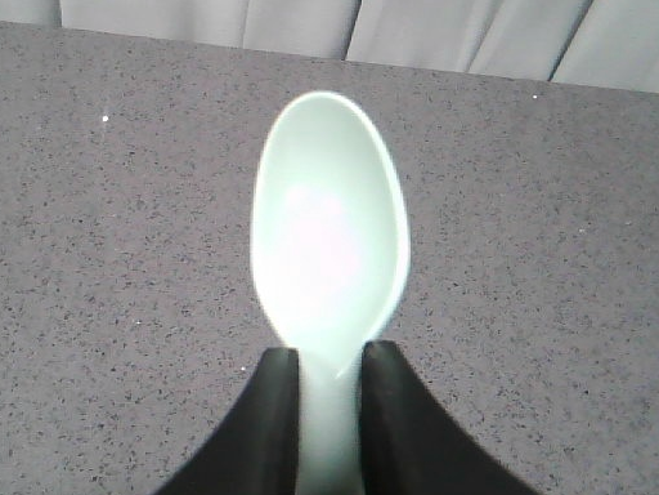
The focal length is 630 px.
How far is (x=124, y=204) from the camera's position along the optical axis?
47.4 cm

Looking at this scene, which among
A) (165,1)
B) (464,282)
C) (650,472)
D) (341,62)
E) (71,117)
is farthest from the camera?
(341,62)

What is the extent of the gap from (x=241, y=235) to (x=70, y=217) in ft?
0.400

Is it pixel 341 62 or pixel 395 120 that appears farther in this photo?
pixel 341 62

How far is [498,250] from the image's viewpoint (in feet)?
1.686

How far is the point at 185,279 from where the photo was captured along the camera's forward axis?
442 millimetres

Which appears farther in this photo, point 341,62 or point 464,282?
point 341,62

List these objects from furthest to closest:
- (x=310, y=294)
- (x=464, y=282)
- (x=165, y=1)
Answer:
(x=165, y=1), (x=464, y=282), (x=310, y=294)

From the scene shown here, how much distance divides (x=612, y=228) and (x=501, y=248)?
4.48 inches

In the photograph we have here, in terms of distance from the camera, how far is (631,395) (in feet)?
1.478

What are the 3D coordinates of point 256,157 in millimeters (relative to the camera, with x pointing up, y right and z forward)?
(75, -61, 529)

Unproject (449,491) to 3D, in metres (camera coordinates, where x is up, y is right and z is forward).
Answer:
(-0.027, 0.013, 0.073)

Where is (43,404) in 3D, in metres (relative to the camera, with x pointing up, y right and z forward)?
(-0.090, -0.165, 0.373)

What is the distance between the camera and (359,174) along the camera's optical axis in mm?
124

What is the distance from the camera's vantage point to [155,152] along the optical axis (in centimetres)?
51.2

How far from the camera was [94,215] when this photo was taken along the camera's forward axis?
0.462 meters

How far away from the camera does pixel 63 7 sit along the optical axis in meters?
0.579

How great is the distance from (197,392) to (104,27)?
38.1 centimetres

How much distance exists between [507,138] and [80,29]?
41.6 centimetres

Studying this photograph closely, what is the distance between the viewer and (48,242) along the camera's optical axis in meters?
0.440

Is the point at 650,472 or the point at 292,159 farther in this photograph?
the point at 650,472

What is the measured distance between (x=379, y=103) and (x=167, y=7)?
21.8 cm

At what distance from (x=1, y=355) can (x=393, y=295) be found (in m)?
0.344
